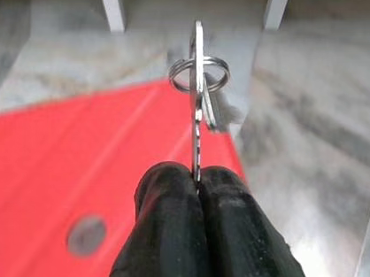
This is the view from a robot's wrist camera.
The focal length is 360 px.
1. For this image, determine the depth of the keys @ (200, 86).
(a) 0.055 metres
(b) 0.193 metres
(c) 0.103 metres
c
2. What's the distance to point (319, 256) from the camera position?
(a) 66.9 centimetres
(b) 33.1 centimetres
a
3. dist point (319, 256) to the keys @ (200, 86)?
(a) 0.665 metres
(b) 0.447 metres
a
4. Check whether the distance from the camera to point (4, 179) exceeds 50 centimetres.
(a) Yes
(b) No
b
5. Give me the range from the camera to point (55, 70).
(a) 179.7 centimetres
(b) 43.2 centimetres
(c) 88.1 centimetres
c
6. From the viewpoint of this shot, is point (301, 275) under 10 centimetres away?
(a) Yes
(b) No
a
